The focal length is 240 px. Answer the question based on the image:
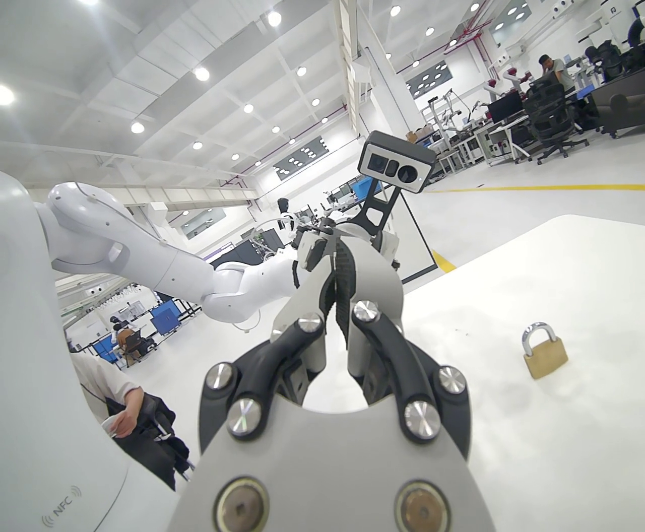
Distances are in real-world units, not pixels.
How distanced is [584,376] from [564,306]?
0.373ft

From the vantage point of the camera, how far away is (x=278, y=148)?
21.623 feet

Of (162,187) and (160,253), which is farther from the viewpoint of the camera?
(162,187)

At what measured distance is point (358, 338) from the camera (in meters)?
0.09

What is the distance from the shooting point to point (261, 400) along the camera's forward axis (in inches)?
2.56

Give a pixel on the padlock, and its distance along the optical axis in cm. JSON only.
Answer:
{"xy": [544, 352], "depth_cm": 24.7}

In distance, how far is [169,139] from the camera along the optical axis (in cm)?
488.1

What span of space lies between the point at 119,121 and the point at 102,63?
1.27 m

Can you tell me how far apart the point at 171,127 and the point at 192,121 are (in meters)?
0.43

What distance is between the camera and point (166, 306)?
17.342 feet

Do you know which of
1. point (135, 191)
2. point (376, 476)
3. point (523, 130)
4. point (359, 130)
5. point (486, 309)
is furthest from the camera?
point (359, 130)

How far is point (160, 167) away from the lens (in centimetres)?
530.3

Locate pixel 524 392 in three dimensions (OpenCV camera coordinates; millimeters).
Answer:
(207, 157, 246)

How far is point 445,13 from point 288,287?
7.31m

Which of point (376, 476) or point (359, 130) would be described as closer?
point (376, 476)

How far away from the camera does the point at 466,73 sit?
595.2 centimetres

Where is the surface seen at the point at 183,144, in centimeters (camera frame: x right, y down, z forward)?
(-330.2, -229.6, 518.8)

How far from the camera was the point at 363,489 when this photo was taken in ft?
0.16
